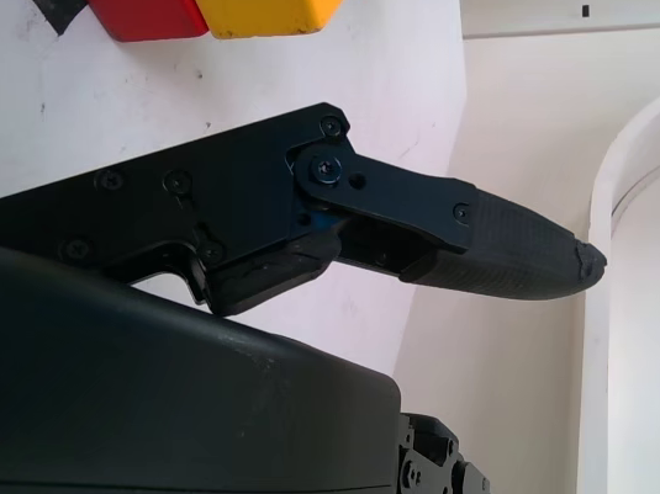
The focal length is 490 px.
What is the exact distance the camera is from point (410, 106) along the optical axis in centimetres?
60.6

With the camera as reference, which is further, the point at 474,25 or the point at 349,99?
the point at 474,25

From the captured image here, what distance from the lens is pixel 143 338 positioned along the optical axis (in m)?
0.060

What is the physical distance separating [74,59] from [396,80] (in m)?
0.417

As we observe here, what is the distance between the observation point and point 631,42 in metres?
1.141

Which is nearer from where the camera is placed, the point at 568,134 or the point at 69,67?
the point at 69,67

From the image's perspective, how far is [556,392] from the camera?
0.694 m

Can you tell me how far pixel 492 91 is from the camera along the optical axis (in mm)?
1131

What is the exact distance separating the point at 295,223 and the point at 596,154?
3.482 feet

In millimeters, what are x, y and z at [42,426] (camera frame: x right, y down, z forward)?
(-30, 19, 51)

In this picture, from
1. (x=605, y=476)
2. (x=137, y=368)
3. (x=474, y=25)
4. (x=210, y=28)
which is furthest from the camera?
(x=474, y=25)

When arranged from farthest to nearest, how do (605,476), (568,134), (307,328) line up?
(568,134) → (605,476) → (307,328)

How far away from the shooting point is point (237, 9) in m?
0.173

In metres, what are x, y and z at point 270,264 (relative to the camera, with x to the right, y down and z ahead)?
(-0.010, 0.003, 0.088)

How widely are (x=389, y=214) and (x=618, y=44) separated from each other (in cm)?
135.1

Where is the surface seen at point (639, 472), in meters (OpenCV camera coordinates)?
(0.422, 0.308, 0.621)

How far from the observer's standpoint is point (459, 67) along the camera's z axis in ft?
2.863

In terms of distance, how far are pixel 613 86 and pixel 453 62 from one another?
50.1 centimetres

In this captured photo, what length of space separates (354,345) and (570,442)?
33.7 centimetres

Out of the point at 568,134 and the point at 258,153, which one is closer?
the point at 258,153

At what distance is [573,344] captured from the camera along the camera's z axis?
73.5 centimetres

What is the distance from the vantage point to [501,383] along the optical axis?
72.5cm

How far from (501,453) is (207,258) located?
27.62 inches
